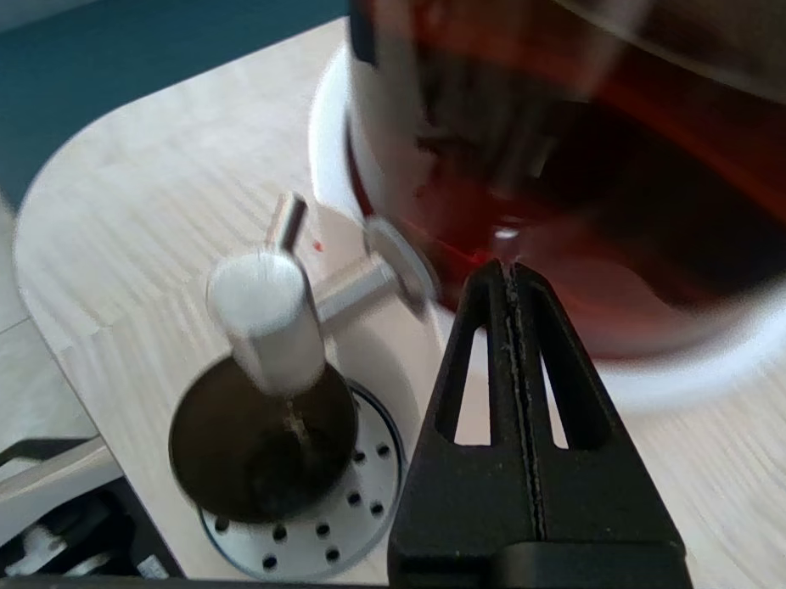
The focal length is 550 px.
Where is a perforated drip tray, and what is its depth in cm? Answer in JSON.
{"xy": [300, 549], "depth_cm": 30.1}
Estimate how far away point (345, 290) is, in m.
0.175
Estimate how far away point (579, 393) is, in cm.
9.6
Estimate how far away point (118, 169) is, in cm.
44.5
